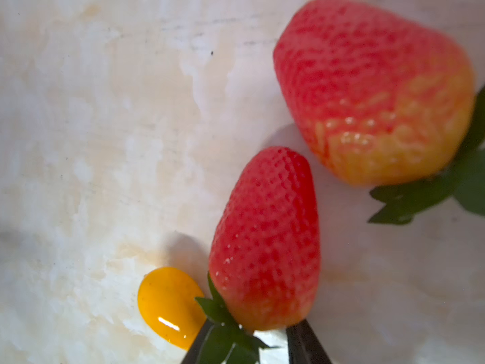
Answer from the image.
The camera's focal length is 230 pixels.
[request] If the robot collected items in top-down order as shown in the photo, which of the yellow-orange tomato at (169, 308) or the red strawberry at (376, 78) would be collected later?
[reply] The yellow-orange tomato.
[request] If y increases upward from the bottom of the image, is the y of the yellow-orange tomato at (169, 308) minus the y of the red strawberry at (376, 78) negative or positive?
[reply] Negative.
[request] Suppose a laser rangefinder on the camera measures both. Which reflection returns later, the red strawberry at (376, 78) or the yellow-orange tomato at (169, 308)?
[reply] The yellow-orange tomato.
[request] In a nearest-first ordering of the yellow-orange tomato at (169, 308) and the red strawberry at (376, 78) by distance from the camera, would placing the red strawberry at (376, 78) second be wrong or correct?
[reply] Wrong.
